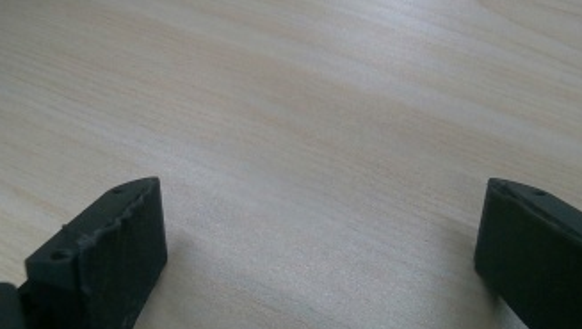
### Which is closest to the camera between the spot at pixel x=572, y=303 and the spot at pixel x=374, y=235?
The spot at pixel x=572, y=303.

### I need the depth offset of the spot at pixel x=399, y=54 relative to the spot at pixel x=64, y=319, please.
0.080m.

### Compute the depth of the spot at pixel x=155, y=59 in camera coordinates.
0.136m.

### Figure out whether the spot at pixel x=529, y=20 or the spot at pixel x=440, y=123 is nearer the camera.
The spot at pixel x=440, y=123.

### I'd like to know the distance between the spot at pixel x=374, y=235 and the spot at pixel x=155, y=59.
0.095m.

